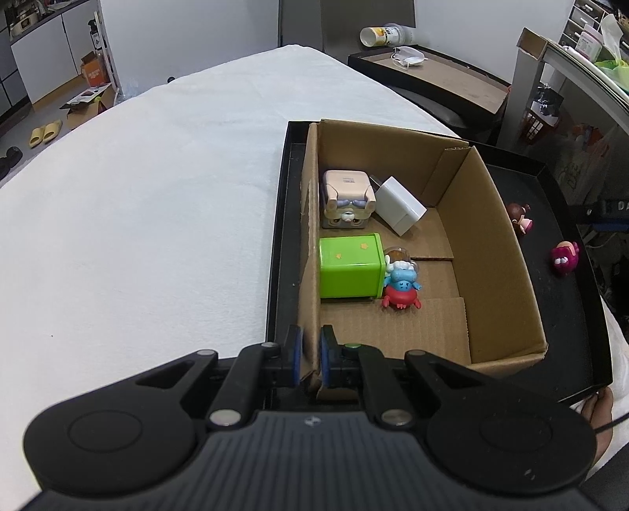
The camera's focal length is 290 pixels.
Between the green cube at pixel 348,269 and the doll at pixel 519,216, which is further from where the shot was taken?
That would be the doll.
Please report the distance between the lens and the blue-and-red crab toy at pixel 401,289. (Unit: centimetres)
Roughly 22.6 cm from the viewpoint.
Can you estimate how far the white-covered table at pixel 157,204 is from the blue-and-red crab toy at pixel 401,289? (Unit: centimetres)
Just about 27.4 cm.
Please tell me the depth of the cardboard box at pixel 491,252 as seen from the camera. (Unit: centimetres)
About 20.3 cm.
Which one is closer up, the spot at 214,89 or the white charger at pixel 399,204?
Closer: the white charger at pixel 399,204
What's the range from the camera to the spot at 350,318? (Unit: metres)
The spot at 350,318 sits about 0.230 m away.
